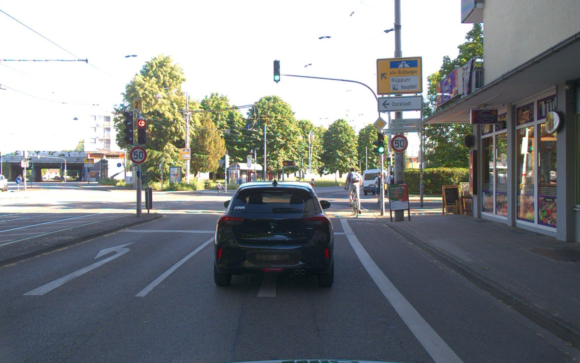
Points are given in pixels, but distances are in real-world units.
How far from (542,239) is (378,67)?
8.60m

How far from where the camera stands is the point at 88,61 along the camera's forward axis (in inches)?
689

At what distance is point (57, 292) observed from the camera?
20.8 feet

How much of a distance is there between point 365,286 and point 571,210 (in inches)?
224

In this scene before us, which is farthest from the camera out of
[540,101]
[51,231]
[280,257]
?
[51,231]

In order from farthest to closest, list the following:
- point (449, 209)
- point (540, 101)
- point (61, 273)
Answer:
point (449, 209), point (540, 101), point (61, 273)

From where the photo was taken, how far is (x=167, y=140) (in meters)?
59.4

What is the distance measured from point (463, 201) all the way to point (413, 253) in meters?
9.74

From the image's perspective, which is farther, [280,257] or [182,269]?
[182,269]

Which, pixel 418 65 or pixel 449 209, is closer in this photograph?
pixel 418 65

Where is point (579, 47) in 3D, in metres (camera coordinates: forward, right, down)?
(7.39, 4.31, -1.89)

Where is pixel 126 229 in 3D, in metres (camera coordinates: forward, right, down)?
(13.76, -4.75, 1.37)

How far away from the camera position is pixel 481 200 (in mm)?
16078

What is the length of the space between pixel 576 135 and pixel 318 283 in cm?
673

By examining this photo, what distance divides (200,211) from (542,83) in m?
14.5

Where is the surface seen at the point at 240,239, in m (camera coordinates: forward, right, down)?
(6.56, -0.73, 0.78)

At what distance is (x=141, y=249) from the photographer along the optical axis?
10.3m

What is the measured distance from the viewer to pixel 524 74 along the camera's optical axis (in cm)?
942

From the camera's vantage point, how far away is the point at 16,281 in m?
7.01

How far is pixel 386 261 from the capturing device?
895 centimetres

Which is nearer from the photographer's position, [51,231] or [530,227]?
[530,227]

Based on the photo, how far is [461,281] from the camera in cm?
737

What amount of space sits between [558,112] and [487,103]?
306 centimetres
